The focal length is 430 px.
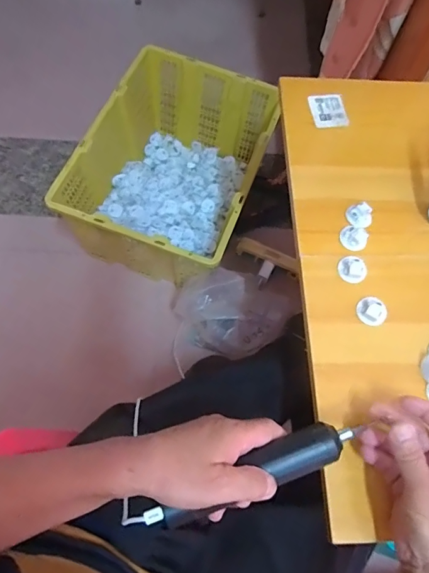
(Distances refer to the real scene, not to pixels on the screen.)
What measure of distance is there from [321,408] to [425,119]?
0.475 meters

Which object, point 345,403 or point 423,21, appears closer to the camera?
point 345,403

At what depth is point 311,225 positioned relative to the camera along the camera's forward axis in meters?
0.528

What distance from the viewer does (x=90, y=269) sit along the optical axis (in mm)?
1096

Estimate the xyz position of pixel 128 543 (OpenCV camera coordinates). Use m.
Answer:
(-0.086, 0.256, 0.427)

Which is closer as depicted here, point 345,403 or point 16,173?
point 345,403

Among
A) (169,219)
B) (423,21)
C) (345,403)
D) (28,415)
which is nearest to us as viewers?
(345,403)

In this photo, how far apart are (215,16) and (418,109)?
145.7 centimetres

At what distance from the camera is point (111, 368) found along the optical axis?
113.7 centimetres

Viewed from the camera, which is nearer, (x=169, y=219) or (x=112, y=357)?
(x=169, y=219)

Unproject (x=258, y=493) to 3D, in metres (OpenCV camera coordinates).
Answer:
(0.035, 0.165, 0.343)

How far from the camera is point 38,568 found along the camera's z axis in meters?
0.344

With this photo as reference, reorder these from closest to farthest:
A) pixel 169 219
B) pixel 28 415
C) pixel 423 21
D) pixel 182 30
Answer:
1. pixel 423 21
2. pixel 169 219
3. pixel 28 415
4. pixel 182 30

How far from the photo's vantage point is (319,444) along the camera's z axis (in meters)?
0.376

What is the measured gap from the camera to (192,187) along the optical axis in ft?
3.495

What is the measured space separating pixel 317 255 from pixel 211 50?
1.693m

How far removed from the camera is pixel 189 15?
174.9 cm

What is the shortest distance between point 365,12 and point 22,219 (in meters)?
0.877

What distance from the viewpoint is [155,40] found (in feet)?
5.838

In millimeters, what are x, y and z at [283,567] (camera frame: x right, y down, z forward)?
(74, 302, 462)

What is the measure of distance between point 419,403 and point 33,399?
98.8cm

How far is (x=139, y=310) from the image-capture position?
1.122 metres

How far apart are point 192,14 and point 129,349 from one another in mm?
1422
